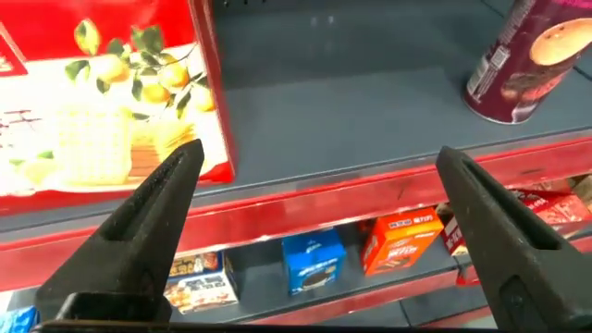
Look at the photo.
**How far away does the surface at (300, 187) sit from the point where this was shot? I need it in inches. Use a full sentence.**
From where the picture was taken, the surface at (300, 187) is about 9.6 in away.

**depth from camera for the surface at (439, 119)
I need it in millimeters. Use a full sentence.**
The surface at (439, 119) is at a depth of 292 mm.

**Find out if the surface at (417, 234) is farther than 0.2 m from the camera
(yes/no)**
Yes.

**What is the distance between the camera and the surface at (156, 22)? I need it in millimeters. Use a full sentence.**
The range from the camera to the surface at (156, 22) is 130 mm.

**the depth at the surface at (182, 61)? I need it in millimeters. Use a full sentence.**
From where the picture was taken, the surface at (182, 61) is about 147 mm away.

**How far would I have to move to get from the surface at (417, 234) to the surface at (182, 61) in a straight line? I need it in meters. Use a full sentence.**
The surface at (417, 234) and the surface at (182, 61) are 0.446 m apart.

